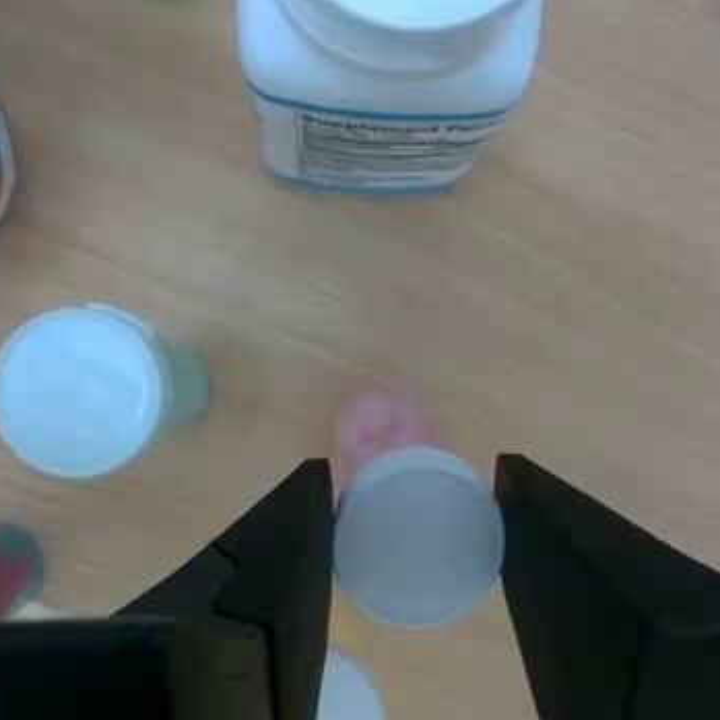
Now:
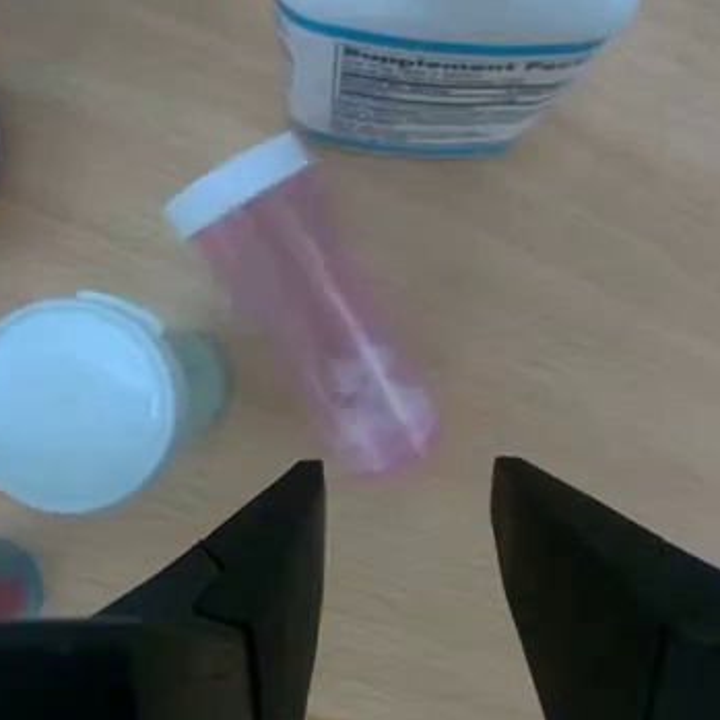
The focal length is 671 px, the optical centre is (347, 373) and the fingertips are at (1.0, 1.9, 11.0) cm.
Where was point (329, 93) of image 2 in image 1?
[294, 148]
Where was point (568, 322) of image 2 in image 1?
[504, 336]
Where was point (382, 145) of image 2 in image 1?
[343, 187]
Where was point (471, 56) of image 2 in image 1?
[403, 122]
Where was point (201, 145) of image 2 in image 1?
[187, 183]
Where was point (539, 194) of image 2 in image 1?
[479, 227]
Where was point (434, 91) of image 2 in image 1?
[377, 147]
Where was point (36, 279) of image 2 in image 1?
[43, 295]
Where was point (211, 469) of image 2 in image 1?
[190, 461]
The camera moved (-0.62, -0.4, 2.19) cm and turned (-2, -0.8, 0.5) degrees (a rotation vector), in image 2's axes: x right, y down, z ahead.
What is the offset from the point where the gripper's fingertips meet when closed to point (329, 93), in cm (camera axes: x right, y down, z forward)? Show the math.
In image 1: (294, 148)
Lens distortion: small
With the camera's turn undone = (294, 148) rotated by (2, 0.8, -0.5) degrees = (301, 122)
Shift in y = 122 - 93 = 29 px
Pixels from centre = 122 - 373 = -251 px
Depth = (focal length * move down - pixels from centre * move ahead) / shift = (671 * (-0.4) - (-251) * 2.19) / 29 = (-268.4 - (-549.69)) / 29 = 281.29 / 29 = 9.7 cm
Right of the camera = (x - centre x) * depth / focal length = (329 - 347) * 9.7 / 671 = -0.3 cm
Down from the camera = (y - centre y) * depth / focal length = (93 - 373) * 9.7 / 671 = -4.0 cm
Offset = (right, down, depth) - fingertips = (-0.3, -4.0, 9.7) - (1.0, 1.9, 11.0) = (-1.3, -5.9, -1.3) cm
Between the fingers? no
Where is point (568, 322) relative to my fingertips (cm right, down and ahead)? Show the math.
In image 1: (504, 336)
Lens distortion: small
With the camera's turn undone = (504, 336) rotated by (2, 0.8, -0.5) degrees = (514, 311)
Shift in x = 514 - 568 = -54 px
Pixels from centre = 514 - 347 = 167 px
Depth = (focal length * move right - pixels from centre * move ahead) / shift = (671 * (-0.62) - 167 * 2.19) / (-54) = (-416.02 - 365.73) / (-54) = -781.75 / (-54) = 14.5 cm
Right of the camera = (x - centre x) * depth / focal length = (568 - 347) * 14.5 / 671 = 4.8 cm
Down from the camera = (y - centre y) * depth / focal length = (322 - 373) * 14.5 / 671 = -1.1 cm
Offset = (right, down, depth) - fingertips = (4.8, -1.1, 14.5) - (1.0, 1.9, 11.0) = (3.8, -3.0, 3.5) cm
Between the fingers? no
